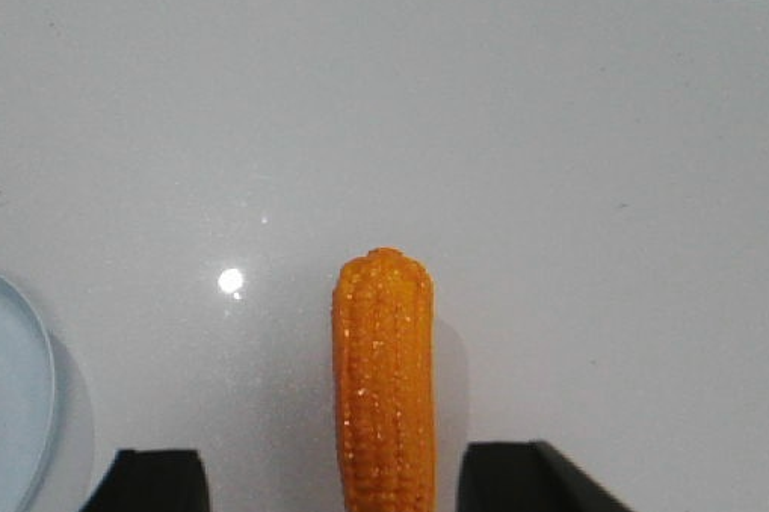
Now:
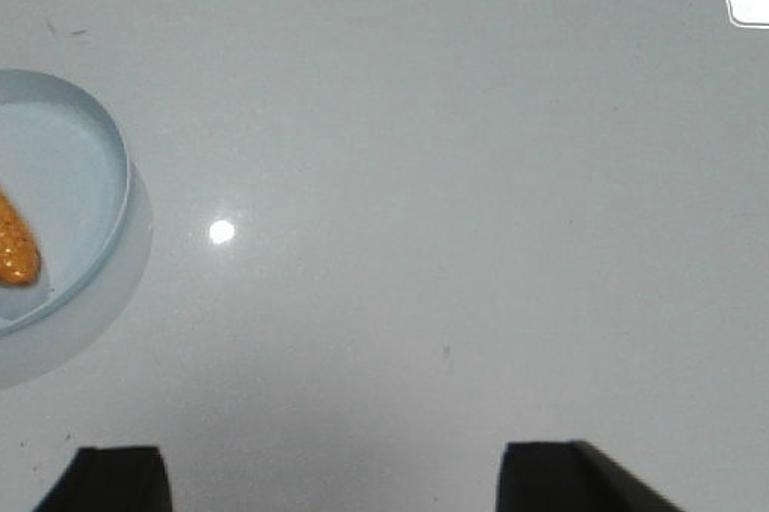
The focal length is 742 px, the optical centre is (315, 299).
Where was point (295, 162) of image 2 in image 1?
[253, 324]
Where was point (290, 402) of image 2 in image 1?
out of view
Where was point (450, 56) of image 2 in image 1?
[421, 165]
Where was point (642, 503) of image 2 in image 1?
on the gripper
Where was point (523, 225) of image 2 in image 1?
[538, 375]
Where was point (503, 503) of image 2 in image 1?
on the gripper
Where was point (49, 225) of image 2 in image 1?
out of view
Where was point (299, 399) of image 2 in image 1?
out of view
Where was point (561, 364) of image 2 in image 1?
out of view
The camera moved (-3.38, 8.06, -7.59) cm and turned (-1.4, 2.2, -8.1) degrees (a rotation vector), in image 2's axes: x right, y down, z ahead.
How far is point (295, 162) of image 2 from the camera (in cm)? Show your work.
In image 1: (253, 324)
Lens distortion: small
Without the rotation = (253, 324) rotated by (1.4, -2.2, 8.1) degrees = (223, 295)
Parallax in y = 295 - 162 = 133 px
Pixels from centre = 295 - 299 = -4 px
Depth = (focal length * move down - pixels from centre * move ahead) / parallax = (742 * 8.06 - (-4) * (-7.59)) / 133 = (5980.52 - 30.36) / 133 = 5950.16 / 133 = 44.7 cm
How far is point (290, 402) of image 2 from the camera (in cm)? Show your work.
In image 1: out of view, so can't triangulate
Depth by eye: about 38.5 cm
